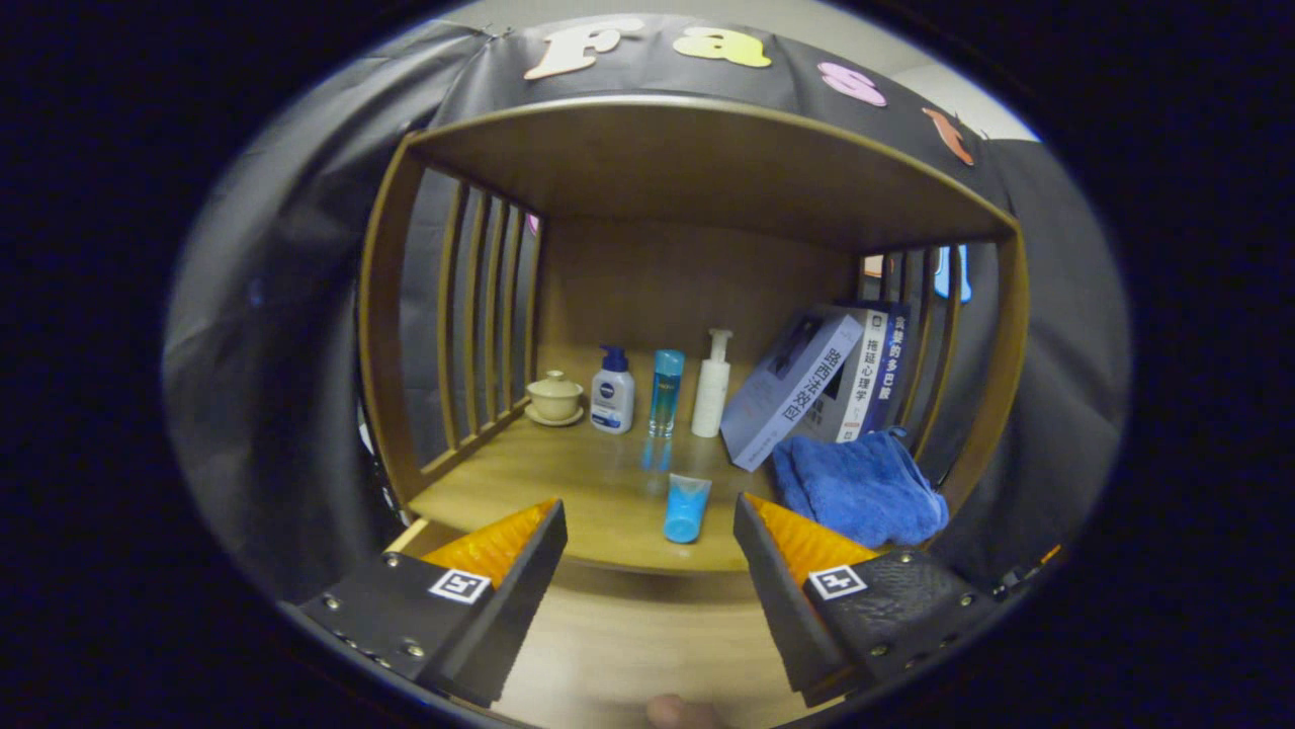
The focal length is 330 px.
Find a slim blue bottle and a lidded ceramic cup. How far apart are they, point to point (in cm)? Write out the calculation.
Slim blue bottle: pixel (665, 394), depth ≈ 46.9 cm
Lidded ceramic cup: pixel (555, 397), depth ≈ 45.0 cm
Gap in the image plane ≈ 15.3 cm
Depth gap = 46.9 - 45.0 = 1.9 cm
Total distance = √(gap in the image plane² + depth gap²) = √(15.3² + 1.9²) = 15.4 cm
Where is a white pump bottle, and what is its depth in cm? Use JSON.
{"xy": [710, 384], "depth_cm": 47.7}
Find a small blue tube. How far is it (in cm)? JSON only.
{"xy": [686, 509], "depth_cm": 25.5}
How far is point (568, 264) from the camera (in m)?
0.50
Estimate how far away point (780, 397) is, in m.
0.38
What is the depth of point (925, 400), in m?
0.29
